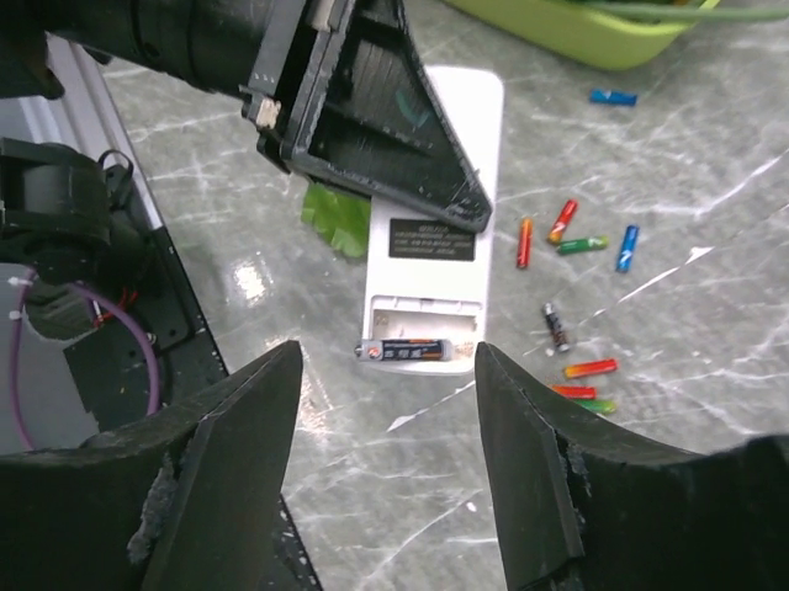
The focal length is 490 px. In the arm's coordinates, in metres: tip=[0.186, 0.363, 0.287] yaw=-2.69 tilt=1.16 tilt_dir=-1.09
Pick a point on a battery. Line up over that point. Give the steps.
Battery: pixel (390, 350)
Going straight down, the gripper lands at: (427, 405)
Gap right in the picture ~ -0.006 m
Gap up in the picture ~ 0.011 m
Picture right, in the arm's axes = (cos(yaw), sin(yaw)) = (cos(-2.69), sin(-2.69)) = (-0.900, -0.436)
Picture up, in the arm's axes = (-sin(yaw), cos(yaw)) = (0.436, -0.900)
Move = gap right * picture right + gap up * picture up = -0.006 * (-0.900, -0.436) + 0.011 * (0.436, -0.900) = (0.010, -0.007) m
Target = tip + move = (0.186, 0.363) + (0.010, -0.007) = (0.196, 0.356) m
Length of the move = sqrt(0.010**2 + (-0.007)**2) = 0.012 m
Lined up before moving (within 0.02 m)? 0.012 < 0.02, so yes
